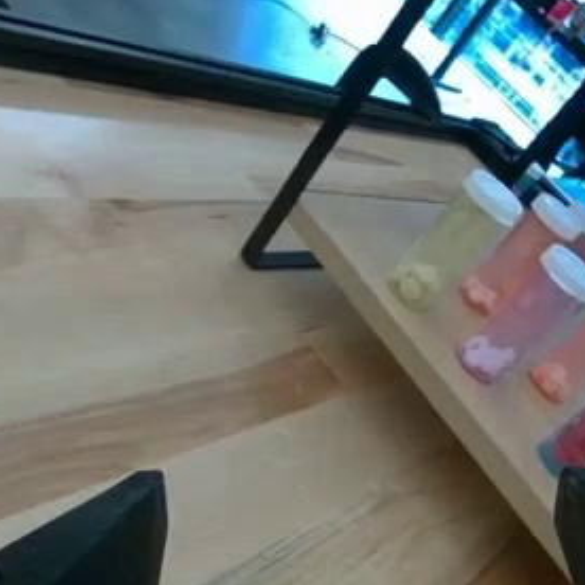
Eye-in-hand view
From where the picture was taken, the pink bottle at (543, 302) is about 276 millimeters away.
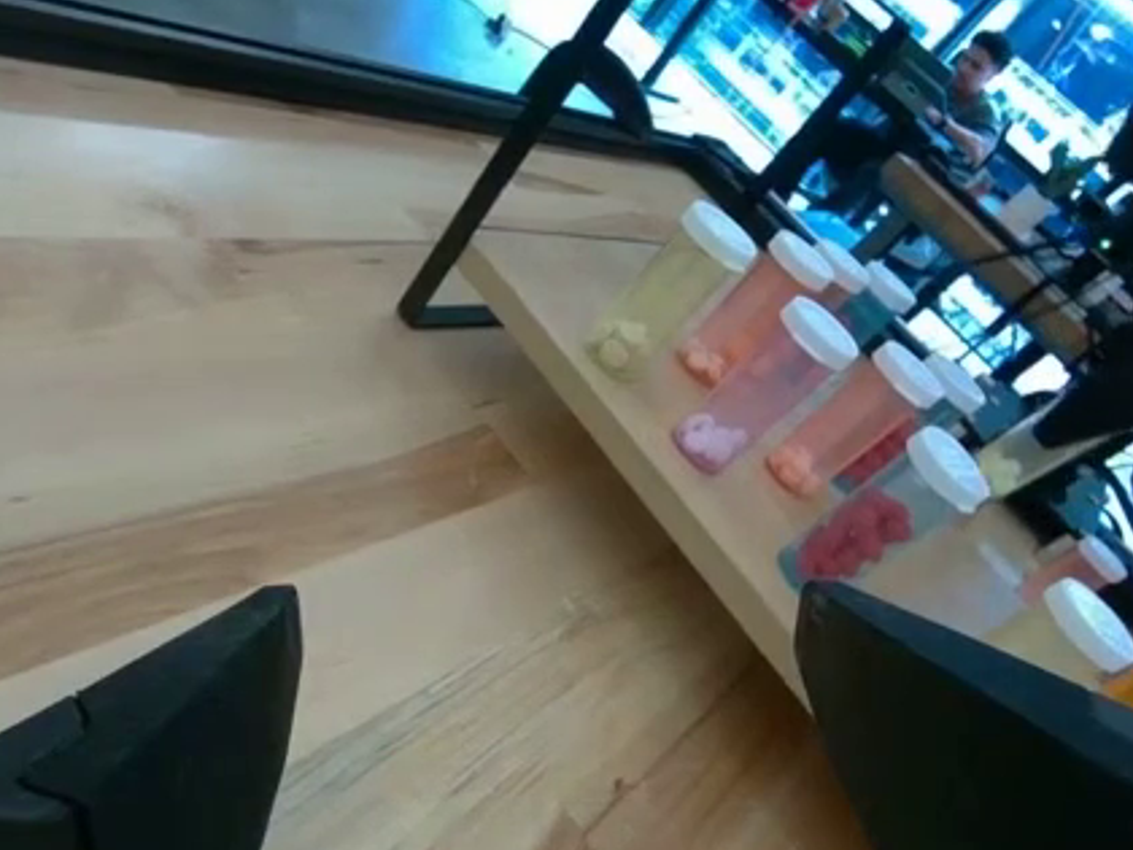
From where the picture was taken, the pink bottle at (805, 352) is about 269 millimeters away.
